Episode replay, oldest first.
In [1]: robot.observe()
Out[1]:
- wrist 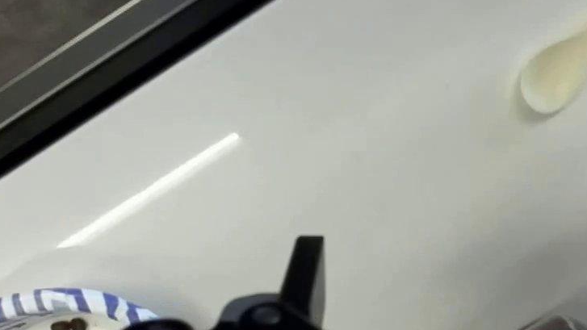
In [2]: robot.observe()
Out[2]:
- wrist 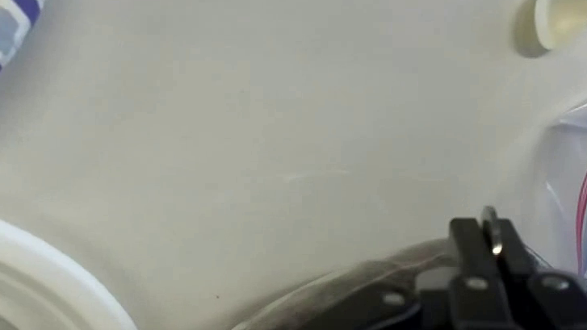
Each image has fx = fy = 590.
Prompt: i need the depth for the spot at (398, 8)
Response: ~28.8 centimeters.

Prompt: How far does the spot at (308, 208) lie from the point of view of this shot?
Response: ~28.8 centimeters.

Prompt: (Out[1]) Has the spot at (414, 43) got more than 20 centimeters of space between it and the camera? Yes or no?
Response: Yes.

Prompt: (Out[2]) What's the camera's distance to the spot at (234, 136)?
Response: ~26.3 centimeters.

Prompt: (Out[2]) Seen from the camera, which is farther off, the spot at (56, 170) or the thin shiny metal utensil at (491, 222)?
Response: The spot at (56, 170).

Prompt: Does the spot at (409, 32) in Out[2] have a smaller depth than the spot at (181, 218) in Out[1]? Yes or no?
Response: Yes.

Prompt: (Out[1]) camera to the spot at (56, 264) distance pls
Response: ~35.3 centimeters.

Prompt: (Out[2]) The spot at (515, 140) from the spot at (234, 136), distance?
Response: ~17.9 centimeters.

